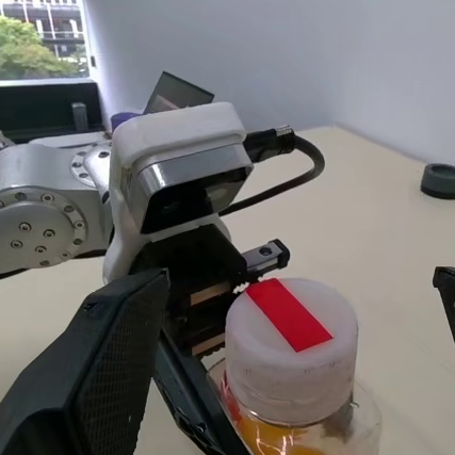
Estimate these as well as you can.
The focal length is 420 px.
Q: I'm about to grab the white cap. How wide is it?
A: 37 mm.
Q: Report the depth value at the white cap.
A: 115 mm.
